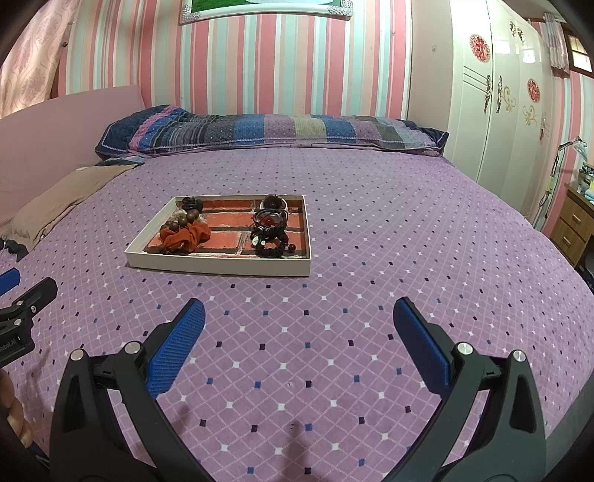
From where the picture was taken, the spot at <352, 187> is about 67.5 centimeters away.
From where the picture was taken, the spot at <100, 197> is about 61.9 centimeters away.
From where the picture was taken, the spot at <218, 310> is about 28.8 centimeters away.
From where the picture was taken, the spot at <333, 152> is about 106.5 centimeters away.
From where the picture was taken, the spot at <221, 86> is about 144.7 centimeters away.
